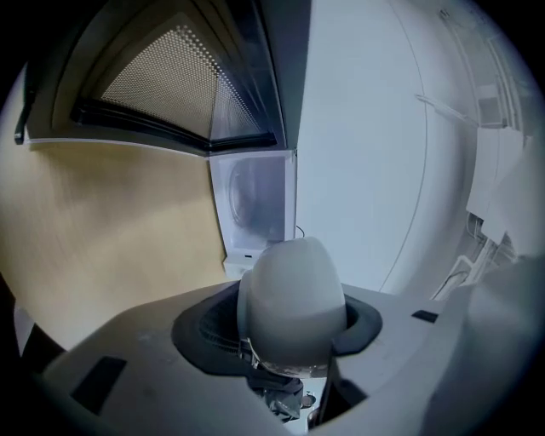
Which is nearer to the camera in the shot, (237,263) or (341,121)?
(237,263)

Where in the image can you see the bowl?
[294, 295]

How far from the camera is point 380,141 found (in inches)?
24.46

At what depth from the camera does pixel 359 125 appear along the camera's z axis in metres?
0.606

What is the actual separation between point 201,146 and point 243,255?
32.3 centimetres

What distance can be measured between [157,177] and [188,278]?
0.212 m

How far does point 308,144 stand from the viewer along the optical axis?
2.289 ft

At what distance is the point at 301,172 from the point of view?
76.7 cm

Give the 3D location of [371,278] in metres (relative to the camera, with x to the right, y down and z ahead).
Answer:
(0.988, 0.636, 1.048)

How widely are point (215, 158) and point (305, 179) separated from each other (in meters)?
0.607

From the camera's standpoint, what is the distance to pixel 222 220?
1.162 ft

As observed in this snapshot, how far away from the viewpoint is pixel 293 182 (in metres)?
0.301

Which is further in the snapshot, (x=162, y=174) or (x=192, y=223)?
(x=192, y=223)

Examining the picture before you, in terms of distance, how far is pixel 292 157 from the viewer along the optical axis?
0.277 metres

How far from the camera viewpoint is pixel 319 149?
27.62 inches

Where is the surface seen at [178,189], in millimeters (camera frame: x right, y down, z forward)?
(-189, -53, 216)

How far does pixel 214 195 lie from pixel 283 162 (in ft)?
0.686

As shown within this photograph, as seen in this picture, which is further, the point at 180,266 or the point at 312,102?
the point at 312,102
